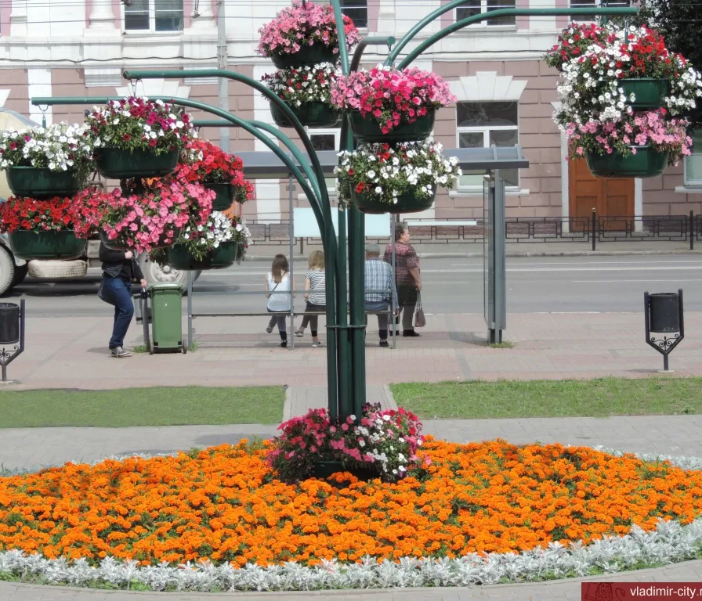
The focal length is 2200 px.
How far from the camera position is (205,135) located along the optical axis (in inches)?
2431

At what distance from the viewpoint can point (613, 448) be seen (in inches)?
705

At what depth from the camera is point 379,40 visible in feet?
43.1

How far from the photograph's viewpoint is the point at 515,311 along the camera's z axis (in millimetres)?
36407

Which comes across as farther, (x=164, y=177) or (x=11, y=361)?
(x=11, y=361)

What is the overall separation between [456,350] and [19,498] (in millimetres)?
14489

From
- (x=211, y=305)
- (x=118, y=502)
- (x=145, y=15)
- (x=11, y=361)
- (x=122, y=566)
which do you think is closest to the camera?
(x=122, y=566)

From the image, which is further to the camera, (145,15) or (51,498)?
(145,15)

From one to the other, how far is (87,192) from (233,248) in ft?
5.09

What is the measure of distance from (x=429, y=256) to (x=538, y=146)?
6.99 metres

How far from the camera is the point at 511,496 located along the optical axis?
14.6 meters

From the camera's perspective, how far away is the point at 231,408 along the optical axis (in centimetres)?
2161

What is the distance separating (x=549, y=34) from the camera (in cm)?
6194

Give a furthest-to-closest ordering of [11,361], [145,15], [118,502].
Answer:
[145,15], [11,361], [118,502]

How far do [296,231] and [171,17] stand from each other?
32.5m

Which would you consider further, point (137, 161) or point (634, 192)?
point (634, 192)

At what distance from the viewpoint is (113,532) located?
43.4 ft

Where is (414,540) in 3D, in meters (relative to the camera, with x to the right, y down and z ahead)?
(0.37, 1.39, 12.74)

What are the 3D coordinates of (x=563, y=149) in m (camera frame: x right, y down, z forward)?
(6.11, -4.35, 63.18)

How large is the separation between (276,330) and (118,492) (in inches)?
750

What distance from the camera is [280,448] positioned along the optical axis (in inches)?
605

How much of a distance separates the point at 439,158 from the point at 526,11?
1.02 metres

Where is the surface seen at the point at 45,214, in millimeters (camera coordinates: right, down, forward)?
(-2003, -562, 14410)
